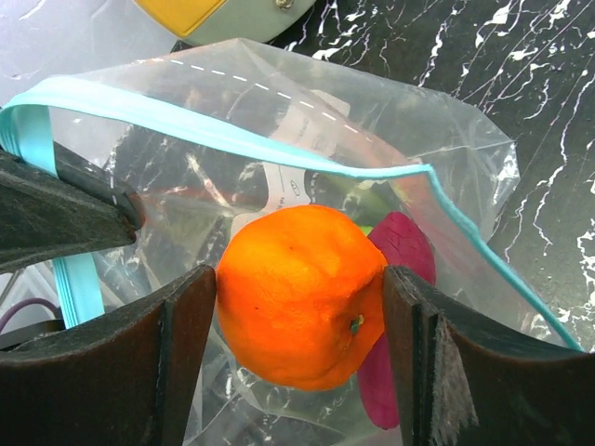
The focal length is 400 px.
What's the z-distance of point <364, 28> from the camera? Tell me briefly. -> Maybe 43.9 cm.
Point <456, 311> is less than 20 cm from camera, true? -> yep
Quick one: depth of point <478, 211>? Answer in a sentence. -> The camera is 32.9 cm from point <478, 211>.
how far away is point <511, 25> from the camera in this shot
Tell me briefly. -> Somewhere near 36.0 cm.
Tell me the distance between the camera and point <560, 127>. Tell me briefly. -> 31.6 cm, roughly.
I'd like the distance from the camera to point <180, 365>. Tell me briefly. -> About 11.1 cm.
